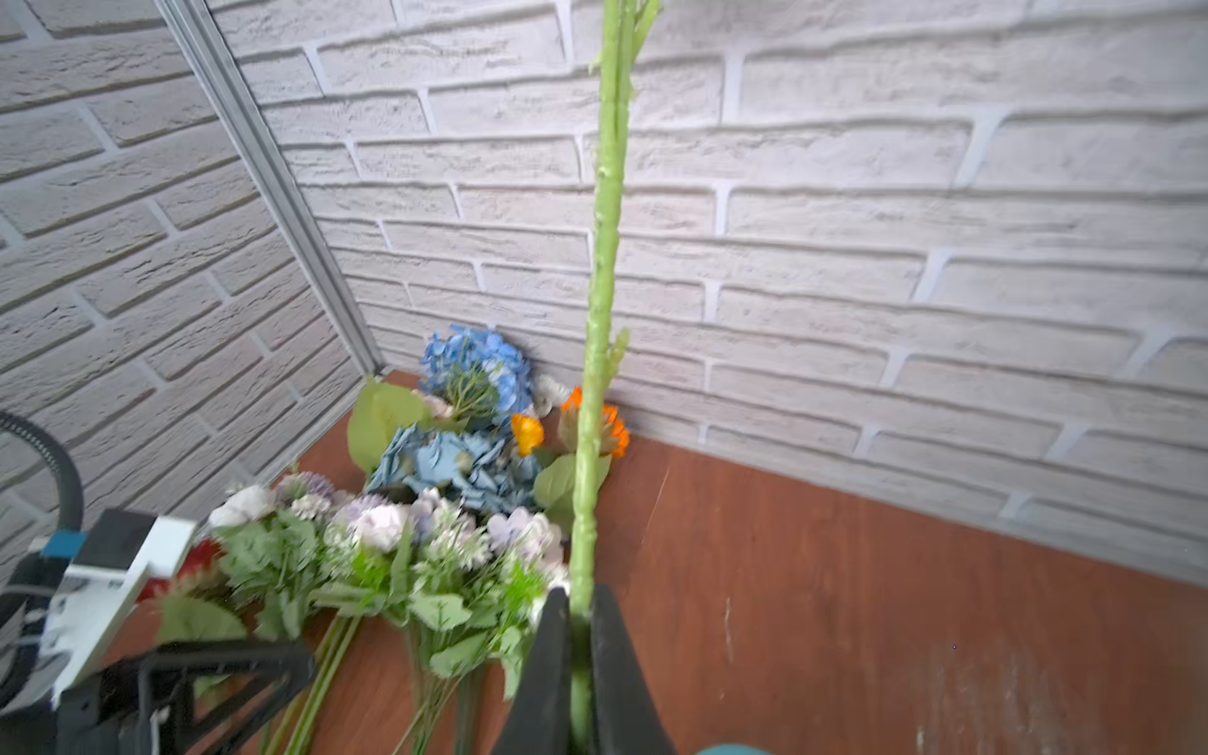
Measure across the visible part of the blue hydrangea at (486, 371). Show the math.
True size ≈ 15.3 cm
Edge pixels: (427, 345), (531, 392)
Size in the image = √((531 − 427)² + (392 − 345)²) = 114 px
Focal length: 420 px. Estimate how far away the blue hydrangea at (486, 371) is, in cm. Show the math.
Depth = focal length × true size / size in the image = 420 × 15.3 / 114 = 56.4 cm
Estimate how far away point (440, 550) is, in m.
0.340
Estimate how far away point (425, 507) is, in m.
0.389
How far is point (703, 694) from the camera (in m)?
0.359
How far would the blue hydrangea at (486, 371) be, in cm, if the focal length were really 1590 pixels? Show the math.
Depth = focal length × true size / size in the image = 1590 × 15.3 / 114 = 213.4 cm
